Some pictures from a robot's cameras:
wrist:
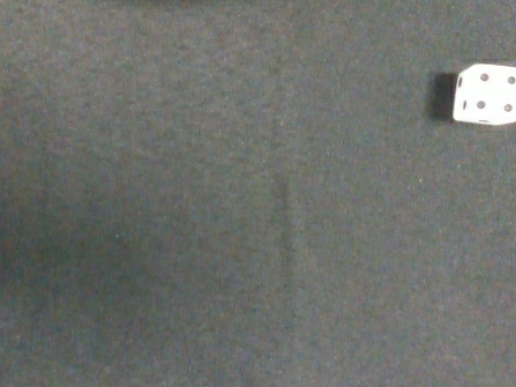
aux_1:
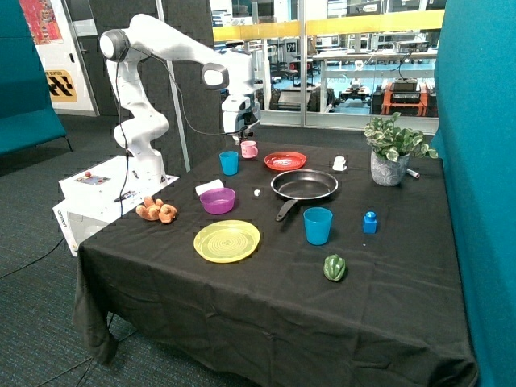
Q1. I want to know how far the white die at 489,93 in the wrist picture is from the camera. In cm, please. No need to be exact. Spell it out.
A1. twenty-three centimetres

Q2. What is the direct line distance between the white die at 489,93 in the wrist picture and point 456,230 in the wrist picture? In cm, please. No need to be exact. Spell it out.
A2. five centimetres

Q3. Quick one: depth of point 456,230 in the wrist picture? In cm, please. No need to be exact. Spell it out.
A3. twenty-four centimetres

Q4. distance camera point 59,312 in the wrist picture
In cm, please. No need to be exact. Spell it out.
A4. twenty-three centimetres

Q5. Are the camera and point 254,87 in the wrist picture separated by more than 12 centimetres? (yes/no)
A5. yes

